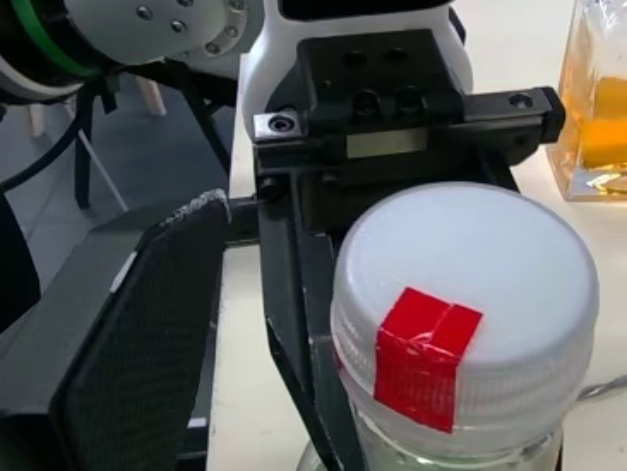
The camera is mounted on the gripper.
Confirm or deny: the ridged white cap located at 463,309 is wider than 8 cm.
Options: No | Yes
No
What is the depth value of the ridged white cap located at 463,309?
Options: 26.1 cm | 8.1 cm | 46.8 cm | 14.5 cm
8.1 cm
